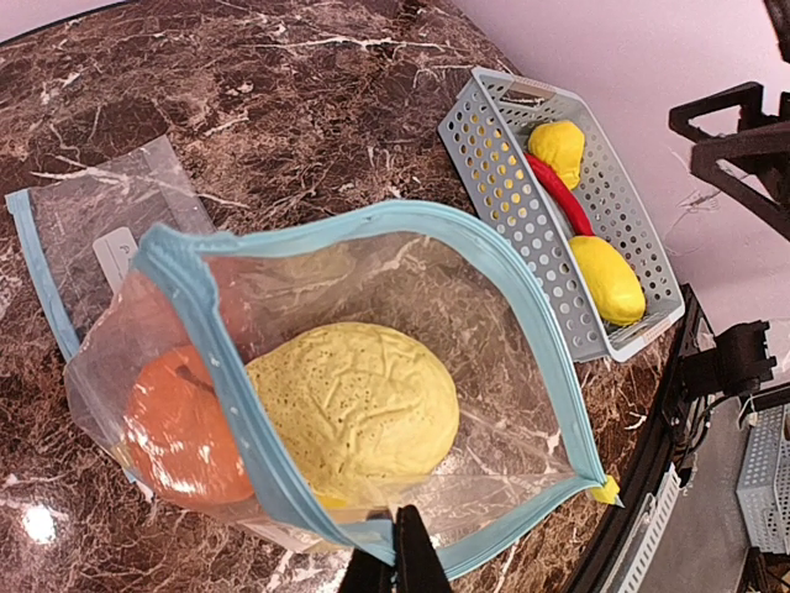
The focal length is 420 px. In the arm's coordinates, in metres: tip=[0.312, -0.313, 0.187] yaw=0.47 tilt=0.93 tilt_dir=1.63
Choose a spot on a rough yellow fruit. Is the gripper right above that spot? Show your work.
Rough yellow fruit: at (612, 283)
Going straight down, the gripper lands at: (333, 509)
Gap right in the image ~ 0.326 m
Gap up in the image ~ 0.181 m
Image right, in the arm's axes = (cos(yaw), sin(yaw)) = (cos(0.47), sin(0.47)) = (0.892, 0.453)
Image up, in the arm's axes = (-sin(yaw), cos(yaw)) = (-0.453, 0.892)
Move = gap right * image right + gap up * image up = 0.326 * (0.892, 0.453) + 0.181 * (-0.453, 0.892) = (0.209, 0.309) m
Target = tip + move = (0.312, -0.313) + (0.209, 0.309) = (0.521, -0.004) m
Distance to move = sqrt(0.209**2 + 0.309**2) = 0.373 m
Lined up (within 0.02 m)? 0.373 >= 0.02, so no
